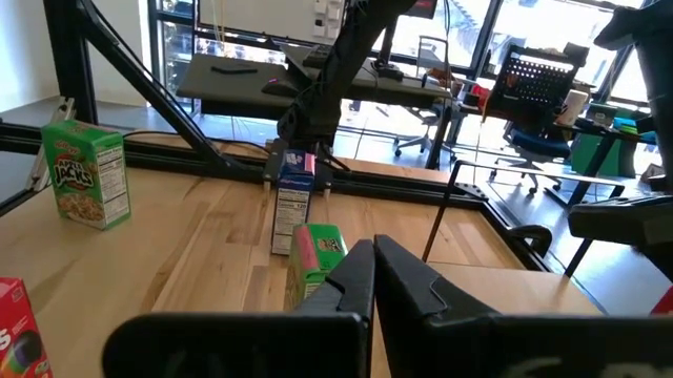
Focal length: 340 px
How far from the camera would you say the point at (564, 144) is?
3.32 m
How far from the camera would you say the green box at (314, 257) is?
0.26 m
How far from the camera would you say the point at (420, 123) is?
3.61 m
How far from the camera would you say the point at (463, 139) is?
3.57 m
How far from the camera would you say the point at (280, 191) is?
0.40 m
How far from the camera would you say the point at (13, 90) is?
2.80 m
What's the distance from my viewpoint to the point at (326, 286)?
0.07 m
